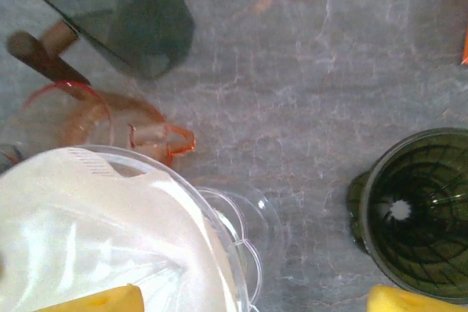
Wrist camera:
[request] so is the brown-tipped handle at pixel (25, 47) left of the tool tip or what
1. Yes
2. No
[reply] 1
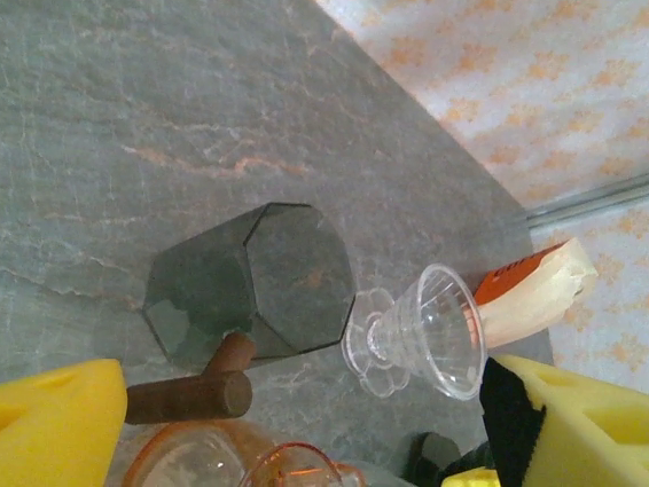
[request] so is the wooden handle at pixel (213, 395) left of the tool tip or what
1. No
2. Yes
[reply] 2
